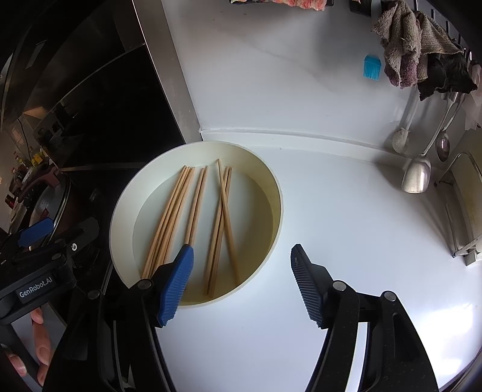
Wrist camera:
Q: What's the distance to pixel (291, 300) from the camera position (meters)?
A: 0.243 meters
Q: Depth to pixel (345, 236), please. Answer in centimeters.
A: 28.1 centimeters
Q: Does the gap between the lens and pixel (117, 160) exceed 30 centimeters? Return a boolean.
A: true
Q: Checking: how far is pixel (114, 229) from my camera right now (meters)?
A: 0.260 meters
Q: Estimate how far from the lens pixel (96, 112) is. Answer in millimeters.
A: 294 millimeters
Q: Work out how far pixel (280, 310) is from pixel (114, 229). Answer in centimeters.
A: 29.6 centimeters
